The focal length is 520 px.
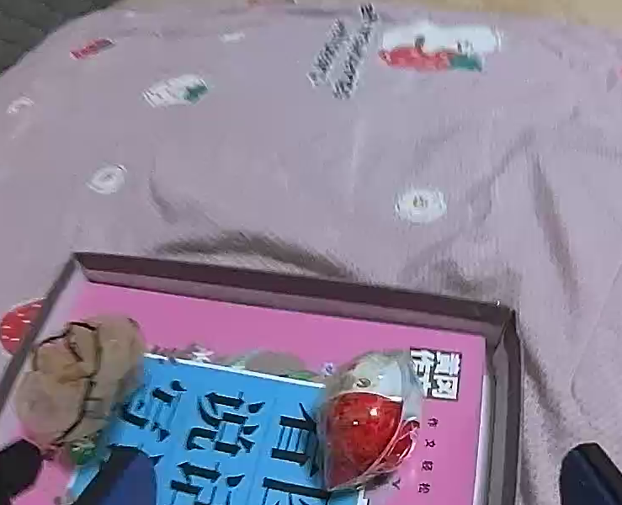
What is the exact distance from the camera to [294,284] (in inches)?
12.69

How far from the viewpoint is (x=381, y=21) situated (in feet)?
2.068

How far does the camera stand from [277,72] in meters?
0.543

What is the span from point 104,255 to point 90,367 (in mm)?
109

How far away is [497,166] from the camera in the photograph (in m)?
0.399

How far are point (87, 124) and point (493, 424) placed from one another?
0.486 metres

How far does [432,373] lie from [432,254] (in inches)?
3.48

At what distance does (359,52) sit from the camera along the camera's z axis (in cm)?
56.7

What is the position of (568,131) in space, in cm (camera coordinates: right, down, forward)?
(23.6, -11.8, 43.1)

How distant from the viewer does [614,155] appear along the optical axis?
15.98 inches

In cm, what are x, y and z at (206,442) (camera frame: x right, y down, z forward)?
(-6.1, 10.6, 27.5)

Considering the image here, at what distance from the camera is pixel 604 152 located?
16.09 inches

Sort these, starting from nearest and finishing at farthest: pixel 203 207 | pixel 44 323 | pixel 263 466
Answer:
pixel 263 466 → pixel 44 323 → pixel 203 207

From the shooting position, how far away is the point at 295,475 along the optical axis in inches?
10.23

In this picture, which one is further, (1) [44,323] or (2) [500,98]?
(2) [500,98]

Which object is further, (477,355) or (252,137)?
(252,137)

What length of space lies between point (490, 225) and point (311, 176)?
145 mm

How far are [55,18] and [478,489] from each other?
1.028 metres

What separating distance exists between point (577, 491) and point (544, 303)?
0.234 meters

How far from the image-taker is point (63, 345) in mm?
285

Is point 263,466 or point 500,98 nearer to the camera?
point 263,466

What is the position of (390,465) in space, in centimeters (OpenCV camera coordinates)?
(3.7, 10.1, 23.0)

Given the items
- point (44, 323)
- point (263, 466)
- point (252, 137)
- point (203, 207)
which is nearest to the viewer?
point (263, 466)
